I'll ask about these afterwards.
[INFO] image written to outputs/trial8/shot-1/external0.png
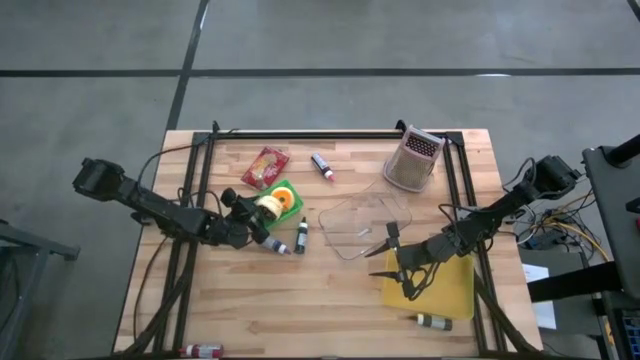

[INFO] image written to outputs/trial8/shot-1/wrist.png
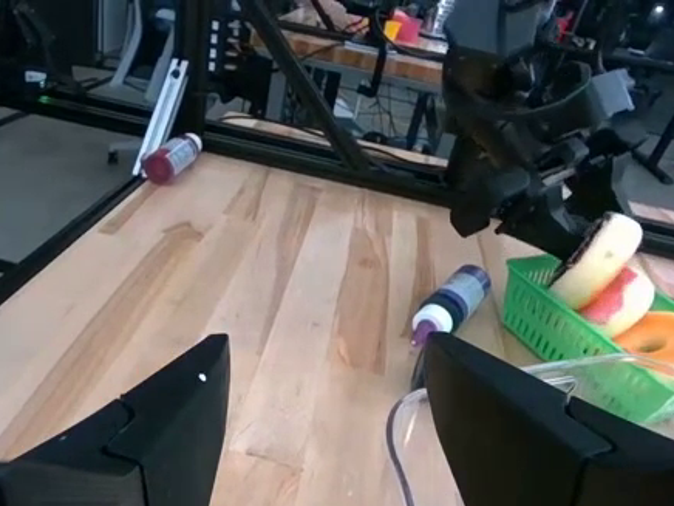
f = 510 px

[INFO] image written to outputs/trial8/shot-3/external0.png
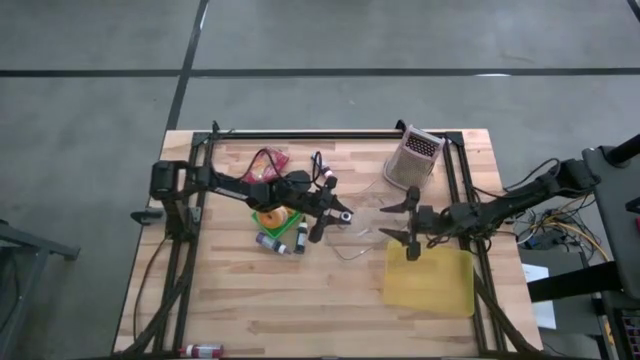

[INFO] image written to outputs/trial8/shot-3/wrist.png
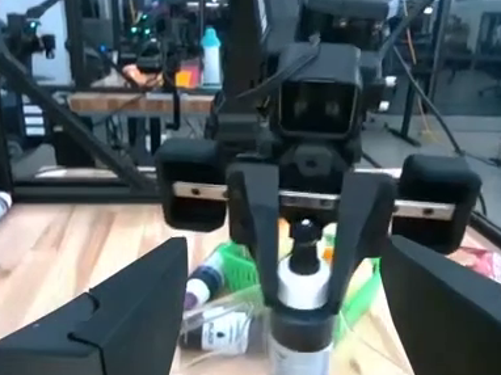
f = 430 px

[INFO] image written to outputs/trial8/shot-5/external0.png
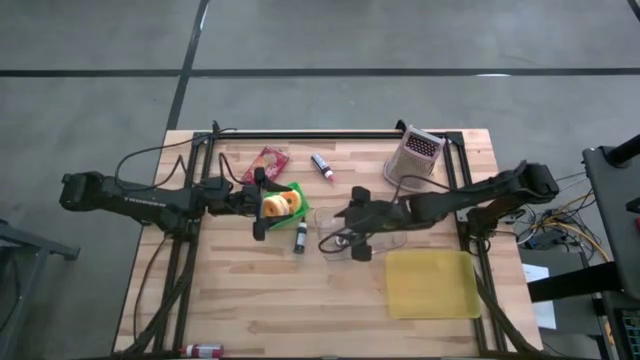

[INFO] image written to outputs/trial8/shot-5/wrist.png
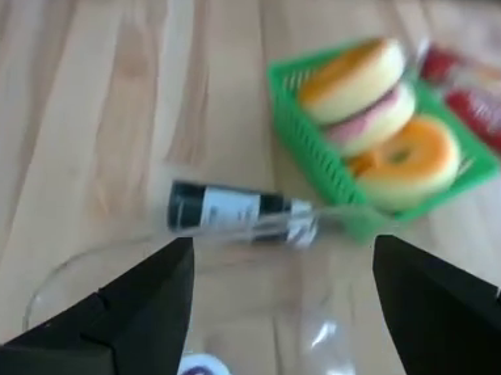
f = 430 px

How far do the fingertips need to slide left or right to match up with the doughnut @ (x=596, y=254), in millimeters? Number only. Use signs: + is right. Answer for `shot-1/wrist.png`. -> 204
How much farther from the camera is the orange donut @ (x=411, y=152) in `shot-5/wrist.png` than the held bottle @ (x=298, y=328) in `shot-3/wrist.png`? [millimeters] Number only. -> 106
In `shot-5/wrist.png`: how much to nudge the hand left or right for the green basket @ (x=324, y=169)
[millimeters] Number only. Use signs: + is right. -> 40
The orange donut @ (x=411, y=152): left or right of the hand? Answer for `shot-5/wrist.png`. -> right
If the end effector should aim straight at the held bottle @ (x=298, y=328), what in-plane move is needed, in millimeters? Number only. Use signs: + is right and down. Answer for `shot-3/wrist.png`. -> [10, 78]
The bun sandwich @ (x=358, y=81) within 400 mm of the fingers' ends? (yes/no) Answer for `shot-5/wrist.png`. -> Yes
